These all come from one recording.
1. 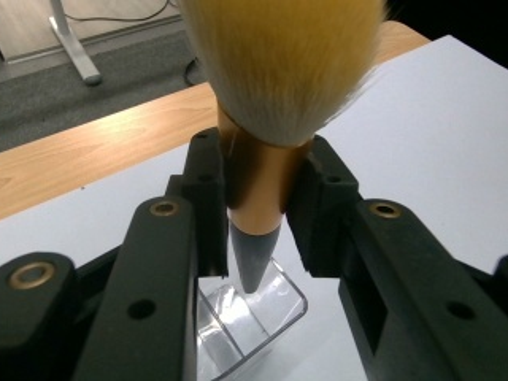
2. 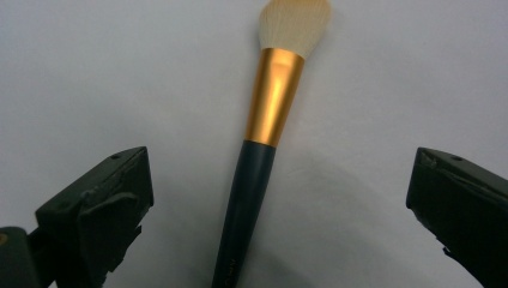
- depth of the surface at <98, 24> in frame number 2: 15 cm.
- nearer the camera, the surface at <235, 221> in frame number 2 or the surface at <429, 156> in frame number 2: The surface at <429, 156> in frame number 2.
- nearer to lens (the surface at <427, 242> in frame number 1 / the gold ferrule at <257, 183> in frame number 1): The surface at <427, 242> in frame number 1.
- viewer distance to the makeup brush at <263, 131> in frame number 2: 13 cm.
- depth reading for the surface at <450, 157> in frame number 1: 40 cm.
